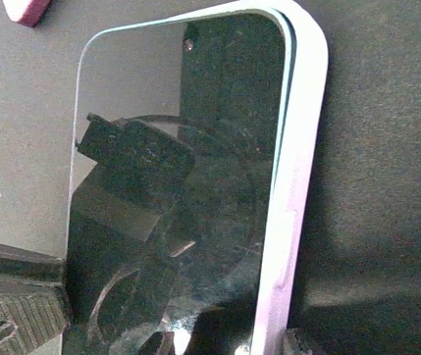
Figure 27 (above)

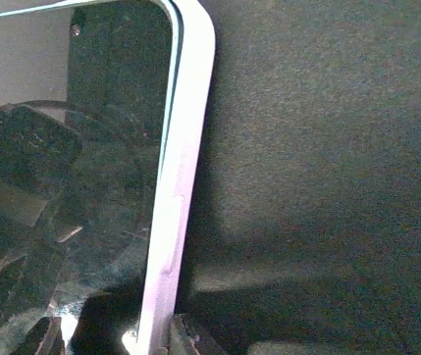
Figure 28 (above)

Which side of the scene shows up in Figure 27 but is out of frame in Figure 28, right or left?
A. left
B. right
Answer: A.
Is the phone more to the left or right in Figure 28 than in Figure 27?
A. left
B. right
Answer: A.
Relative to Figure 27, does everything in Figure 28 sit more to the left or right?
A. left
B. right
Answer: A.
